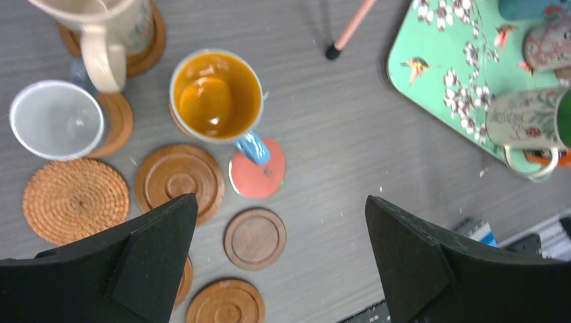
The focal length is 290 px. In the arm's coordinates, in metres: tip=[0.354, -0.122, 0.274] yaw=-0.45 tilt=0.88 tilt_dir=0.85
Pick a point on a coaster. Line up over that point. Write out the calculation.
Coaster: at (76, 193)
Spot straight below the gripper: (223, 168)
Offset right in the image ≈ -0.171 m
Offset up in the image ≈ -0.026 m
Image right, in the arm's axes = (cos(yaw), sin(yaw)) = (cos(-0.45), sin(-0.45)) = (0.900, -0.435)
Image up, in the arm's axes = (-sin(yaw), cos(yaw)) = (0.435, 0.900)
Move = offset right * image right + offset up * image up = -0.171 * (0.900, -0.435) + (-0.026) * (0.435, 0.900) = (-0.165, 0.051) m
Goal = tip + move = (0.354, -0.122) + (-0.165, 0.051) = (0.189, -0.071) m
Distance to move = sqrt((-0.165)^2 + 0.051^2) = 0.173 m
Already lined up (within 0.02 m)? 0.173 >= 0.02, so no
